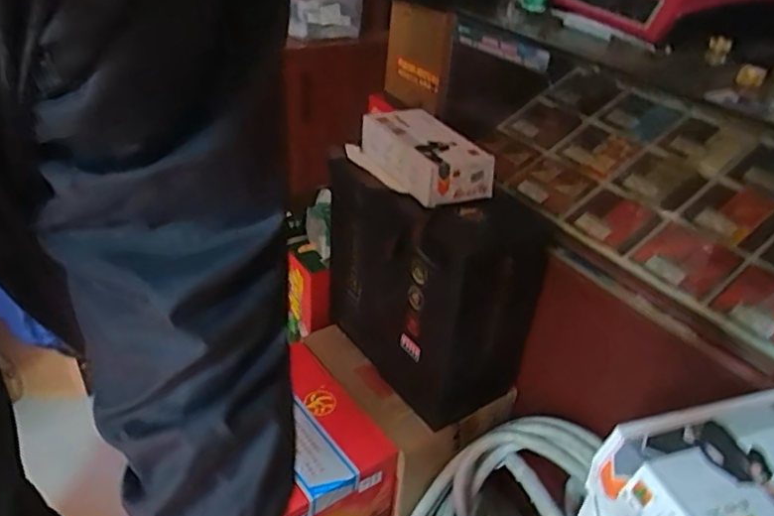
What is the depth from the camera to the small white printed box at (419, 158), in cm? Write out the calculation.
Edge pixels: (363, 115), (491, 196)
Physical size across the view ≈ 25.0 cm
Apparent size = sqrt((491 - 363)^2 + (196 - 115)^2) = 151 px
Focal length ≈ 580 px
Depth = focal length * physical size / apparent size = 580 * 25.0 / 151 = 96.0 cm
